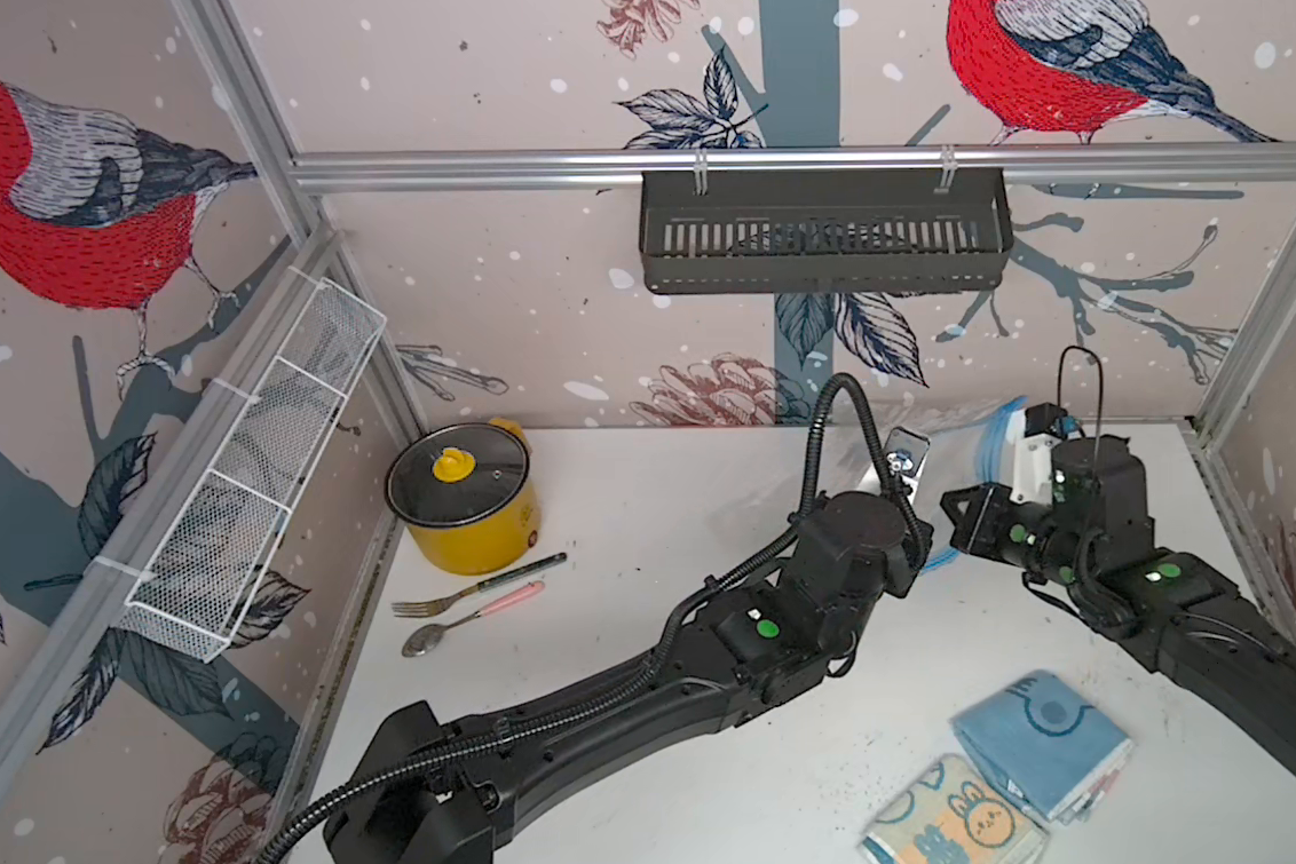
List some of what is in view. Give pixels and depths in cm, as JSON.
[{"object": "blue folded towel", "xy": [1043, 739], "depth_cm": 90.4}, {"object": "pink handled spoon", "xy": [428, 635], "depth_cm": 101.5}, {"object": "black hanging wire basket", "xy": [697, 238], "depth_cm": 94.8}, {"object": "green handled fork", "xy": [405, 610], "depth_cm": 102.9}, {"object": "yellow electric pot", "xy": [464, 492], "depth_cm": 109.0}, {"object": "glass lid yellow knob", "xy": [461, 473], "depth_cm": 99.6}]
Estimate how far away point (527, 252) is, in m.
1.06
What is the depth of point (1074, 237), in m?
1.05
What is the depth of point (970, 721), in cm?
92.5
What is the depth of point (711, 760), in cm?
91.6
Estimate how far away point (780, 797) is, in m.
0.89
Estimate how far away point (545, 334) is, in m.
1.14
